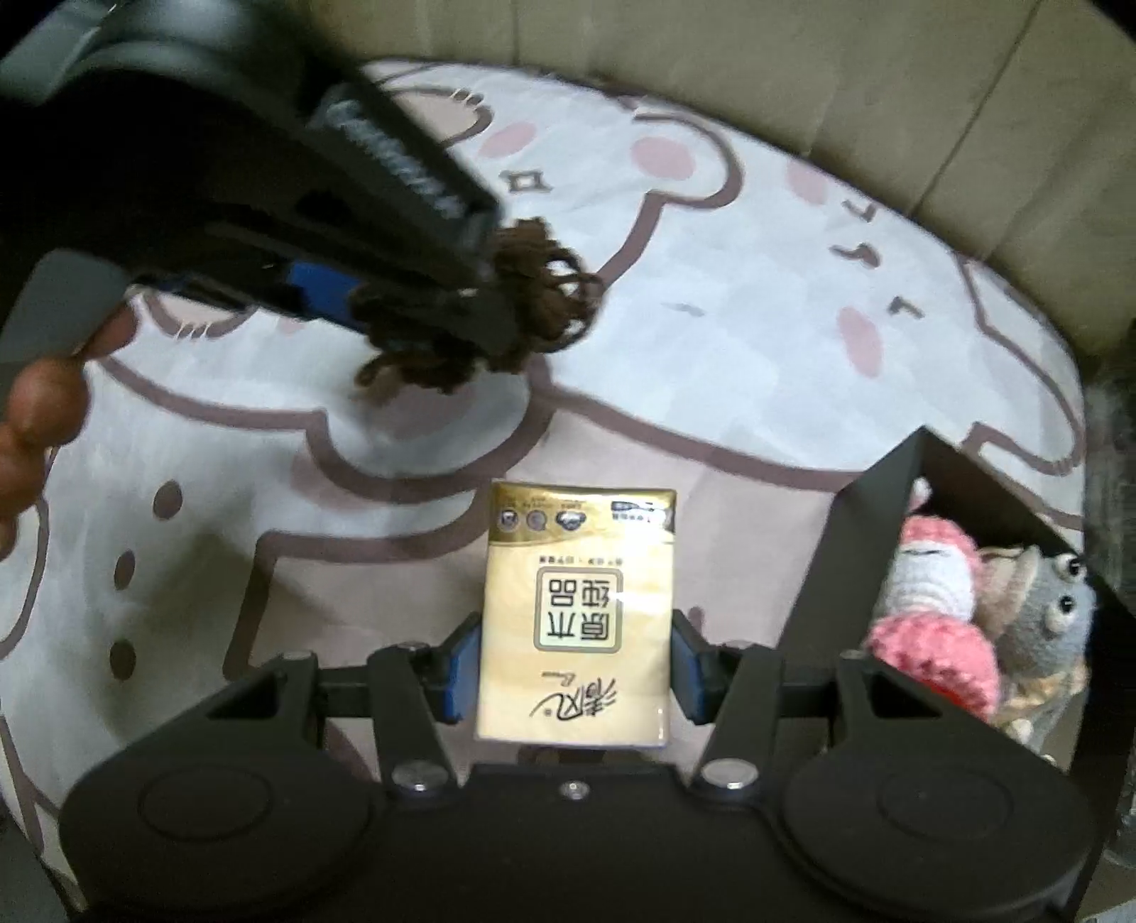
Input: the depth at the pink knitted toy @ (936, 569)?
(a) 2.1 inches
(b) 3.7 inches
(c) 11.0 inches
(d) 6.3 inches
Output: (d) 6.3 inches
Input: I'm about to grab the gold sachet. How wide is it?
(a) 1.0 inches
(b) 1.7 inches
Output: (b) 1.7 inches
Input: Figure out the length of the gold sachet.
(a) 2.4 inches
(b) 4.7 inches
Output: (a) 2.4 inches
